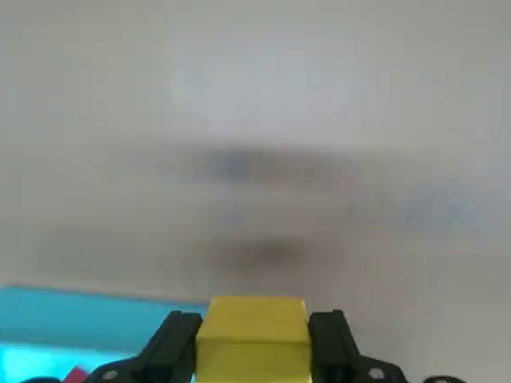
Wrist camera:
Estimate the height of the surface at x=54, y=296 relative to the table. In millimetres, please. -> 17 mm
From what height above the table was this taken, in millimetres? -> 321 mm
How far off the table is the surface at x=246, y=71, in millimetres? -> 0 mm
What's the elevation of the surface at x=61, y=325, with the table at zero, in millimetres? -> 65 mm
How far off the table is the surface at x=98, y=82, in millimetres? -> 0 mm
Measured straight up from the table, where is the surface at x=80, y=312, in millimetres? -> 41 mm
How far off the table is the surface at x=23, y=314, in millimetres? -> 54 mm
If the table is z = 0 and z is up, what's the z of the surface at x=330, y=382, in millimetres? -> 233 mm
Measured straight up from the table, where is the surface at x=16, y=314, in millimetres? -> 54 mm
